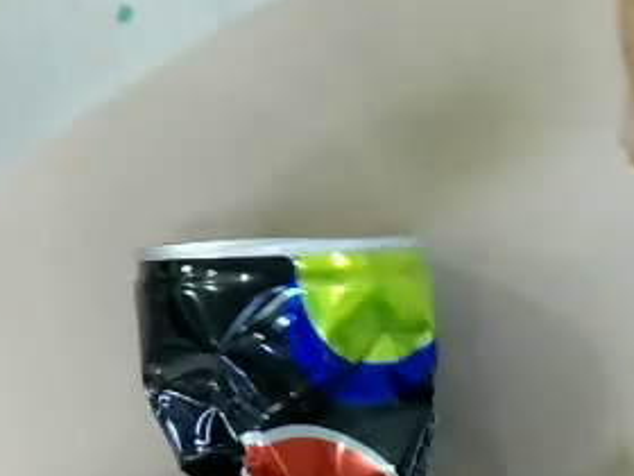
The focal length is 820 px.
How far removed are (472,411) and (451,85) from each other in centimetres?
6.6

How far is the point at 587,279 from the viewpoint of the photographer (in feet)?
0.513

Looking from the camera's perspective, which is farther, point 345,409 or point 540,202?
point 540,202

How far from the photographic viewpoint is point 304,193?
0.169 meters

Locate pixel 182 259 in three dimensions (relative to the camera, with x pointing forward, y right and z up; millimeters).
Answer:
(123, -20, -3)

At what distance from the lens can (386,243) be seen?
12.1 centimetres

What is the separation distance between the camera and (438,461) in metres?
0.165

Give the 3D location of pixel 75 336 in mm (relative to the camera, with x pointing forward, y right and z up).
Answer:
(183, -56, -22)

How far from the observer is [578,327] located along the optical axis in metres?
0.157

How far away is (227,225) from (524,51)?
2.79 inches

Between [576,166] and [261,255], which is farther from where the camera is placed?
[576,166]

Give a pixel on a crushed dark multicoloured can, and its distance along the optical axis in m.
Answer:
(290, 465), 0.121 m

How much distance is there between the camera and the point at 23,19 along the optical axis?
1158 millimetres

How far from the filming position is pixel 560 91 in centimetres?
15.7

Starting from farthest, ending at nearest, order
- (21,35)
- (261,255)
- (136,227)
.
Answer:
(21,35) → (136,227) → (261,255)

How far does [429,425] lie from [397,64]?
74 millimetres

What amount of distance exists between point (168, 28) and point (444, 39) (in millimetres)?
995

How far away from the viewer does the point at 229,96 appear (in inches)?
6.78
